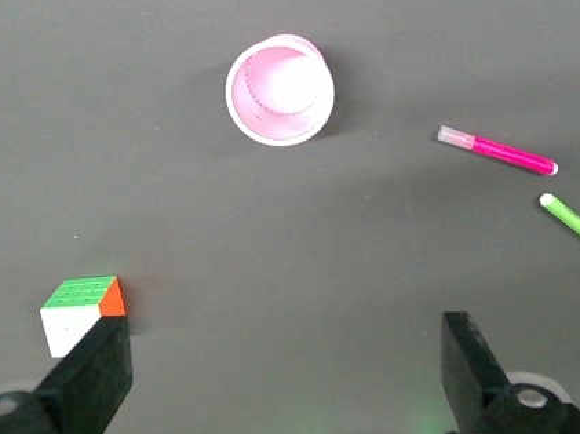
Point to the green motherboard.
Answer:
I can't tell, because I don't see any green motherboard.
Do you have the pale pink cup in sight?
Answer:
yes
